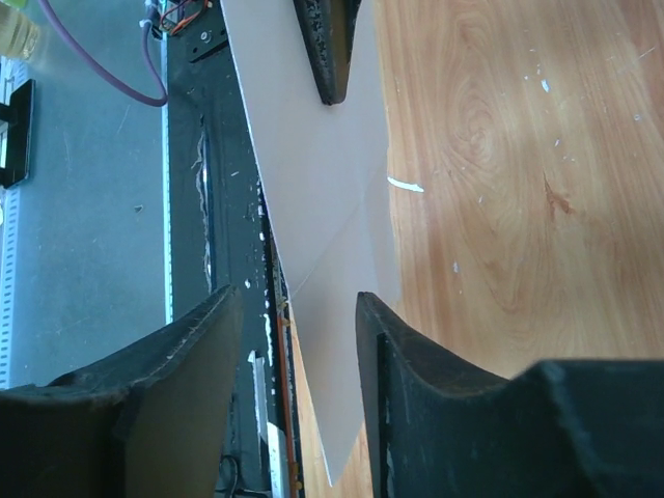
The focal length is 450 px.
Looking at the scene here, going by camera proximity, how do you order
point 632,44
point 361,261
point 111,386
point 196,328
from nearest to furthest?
point 111,386 → point 196,328 → point 361,261 → point 632,44

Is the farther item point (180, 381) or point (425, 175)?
point (425, 175)

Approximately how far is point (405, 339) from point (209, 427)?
55 millimetres

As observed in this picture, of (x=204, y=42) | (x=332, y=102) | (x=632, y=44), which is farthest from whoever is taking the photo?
(x=204, y=42)

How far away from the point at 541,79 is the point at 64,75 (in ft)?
2.085

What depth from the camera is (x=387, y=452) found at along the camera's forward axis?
91mm

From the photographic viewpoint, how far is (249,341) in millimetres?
378

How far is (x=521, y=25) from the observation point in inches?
11.52

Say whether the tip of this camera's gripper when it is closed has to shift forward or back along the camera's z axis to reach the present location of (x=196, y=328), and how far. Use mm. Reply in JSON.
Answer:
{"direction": "back", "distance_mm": 45}

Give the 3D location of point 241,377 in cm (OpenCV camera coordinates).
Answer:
(-7.8, 10.9, 37.7)

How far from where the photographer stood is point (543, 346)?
0.261m

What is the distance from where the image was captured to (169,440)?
0.269ft

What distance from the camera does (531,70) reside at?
285mm

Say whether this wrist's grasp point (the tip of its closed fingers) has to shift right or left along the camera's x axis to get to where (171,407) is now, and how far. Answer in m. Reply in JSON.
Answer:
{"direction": "left", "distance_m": 0.018}

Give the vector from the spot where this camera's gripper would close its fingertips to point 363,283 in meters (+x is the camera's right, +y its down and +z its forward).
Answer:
(0.024, -0.004, 0.025)

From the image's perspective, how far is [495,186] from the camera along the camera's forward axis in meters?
0.288

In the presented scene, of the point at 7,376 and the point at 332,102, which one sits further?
the point at 7,376

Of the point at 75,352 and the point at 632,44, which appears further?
the point at 75,352

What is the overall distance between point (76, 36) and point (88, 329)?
424mm

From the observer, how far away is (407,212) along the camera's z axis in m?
0.317

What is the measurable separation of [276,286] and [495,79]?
225mm

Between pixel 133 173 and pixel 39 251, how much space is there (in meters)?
0.216

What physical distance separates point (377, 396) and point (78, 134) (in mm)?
616

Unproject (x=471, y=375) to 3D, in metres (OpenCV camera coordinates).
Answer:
(0.024, 0.022, 0.078)

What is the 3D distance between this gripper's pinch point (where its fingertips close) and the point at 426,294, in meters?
0.171

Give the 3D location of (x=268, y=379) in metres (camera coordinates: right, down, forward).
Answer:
(-0.052, 0.106, 0.362)

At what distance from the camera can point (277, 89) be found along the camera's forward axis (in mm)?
118
